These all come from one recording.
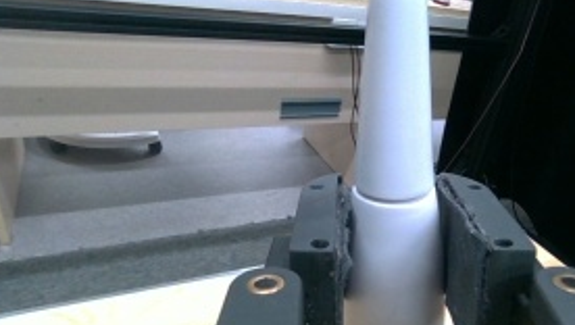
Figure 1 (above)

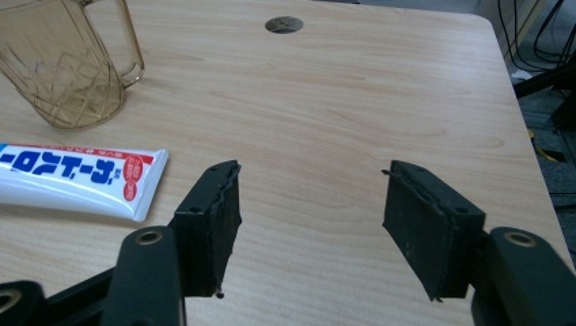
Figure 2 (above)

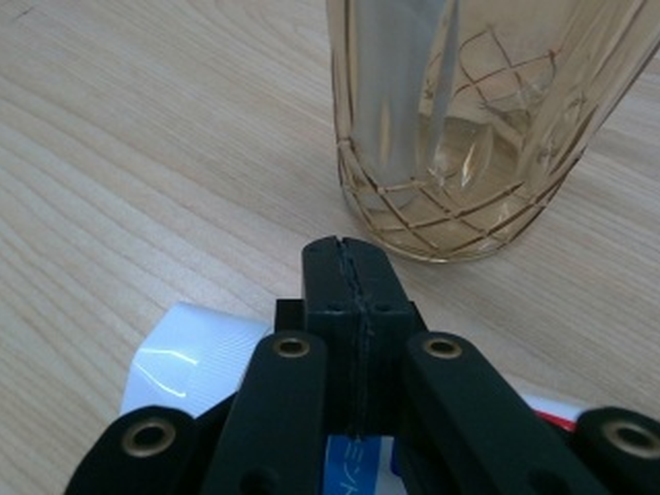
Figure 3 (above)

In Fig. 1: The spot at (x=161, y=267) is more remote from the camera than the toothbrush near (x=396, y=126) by 116 cm.
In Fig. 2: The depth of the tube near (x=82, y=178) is 19 cm.
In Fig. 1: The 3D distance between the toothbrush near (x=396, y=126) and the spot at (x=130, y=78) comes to 123 cm.
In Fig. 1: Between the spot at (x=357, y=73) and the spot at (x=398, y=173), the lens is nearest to the spot at (x=398, y=173).
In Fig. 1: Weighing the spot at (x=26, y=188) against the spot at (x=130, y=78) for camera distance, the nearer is the spot at (x=130, y=78).
